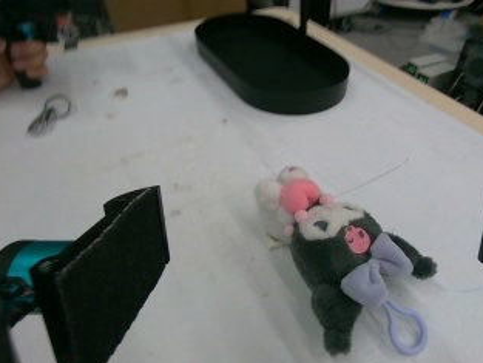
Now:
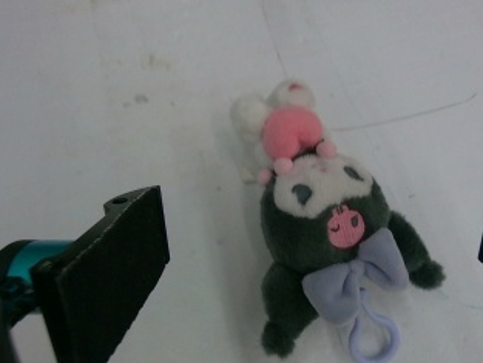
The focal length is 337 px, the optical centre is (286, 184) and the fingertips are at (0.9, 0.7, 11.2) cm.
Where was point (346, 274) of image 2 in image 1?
[368, 269]
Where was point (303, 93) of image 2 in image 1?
[299, 171]
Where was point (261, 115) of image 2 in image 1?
[277, 188]
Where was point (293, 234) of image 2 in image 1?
[325, 251]
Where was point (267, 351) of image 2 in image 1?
[332, 352]
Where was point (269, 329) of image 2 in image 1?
[328, 333]
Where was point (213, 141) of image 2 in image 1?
[238, 228]
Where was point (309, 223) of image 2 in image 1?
[333, 240]
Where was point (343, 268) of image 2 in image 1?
[365, 266]
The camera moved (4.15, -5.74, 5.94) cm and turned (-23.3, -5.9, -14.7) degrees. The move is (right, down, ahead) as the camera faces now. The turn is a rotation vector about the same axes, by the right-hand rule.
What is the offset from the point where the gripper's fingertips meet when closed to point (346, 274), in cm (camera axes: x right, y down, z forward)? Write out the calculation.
In image 1: (368, 269)
Lens distortion: small
With the camera's turn undone = (368, 269) rotated by (23.3, 5.9, 14.7) degrees = (396, 154)
Parallax in y = 154 - 274 = -120 px
Pixels from centre = 154 - 184 = -30 px
Depth = (focal length * move down - pixels from centre * move ahead) / parallax = (337 * (-5.74) - (-30) * 5.94) / (-120) = (-1934.38 - (-178.2)) / (-120) = -1756.18 / (-120) = 14.6 cm
Right of the camera = (x - centre x) * depth / focal length = (346 - 286) * 14.6 / 337 = 2.6 cm
Down from the camera = (y - centre y) * depth / focal length = (274 - 184) * 14.6 / 337 = 3.9 cm
Offset = (right, down, depth) - fingertips = (2.6, 3.9, 14.6) - (0.9, 0.7, 11.2) = (1.7, 3.2, 3.4) cm
If I closed now, would that point be between the fingertips? no
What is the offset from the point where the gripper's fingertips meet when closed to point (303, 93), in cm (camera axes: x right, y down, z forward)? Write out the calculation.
In image 1: (299, 171)
Lens distortion: small
With the camera's turn undone = (299, 171) rotated by (23.3, 5.9, 14.7) degrees = (360, 33)
Parallax in y = 33 - 93 = -60 px
Pixels from centre = 33 - 184 = -151 px
Depth = (focal length * move down - pixels from centre * move ahead) / parallax = (337 * (-5.74) - (-151) * 5.94) / (-60) = (-1934.38 - (-896.94)) / (-60) = -1037.44 / (-60) = 17.3 cm
Right of the camera = (x - centre x) * depth / focal length = (303 - 286) * 17.3 / 337 = 0.9 cm
Down from the camera = (y - centre y) * depth / focal length = (93 - 184) * 17.3 / 337 = -4.7 cm
Offset = (right, down, depth) - fingertips = (0.9, -4.7, 17.3) - (0.9, 0.7, 11.2) = (0.0, -5.4, 6.1) cm
If I closed now, would that point be between the fingertips? no
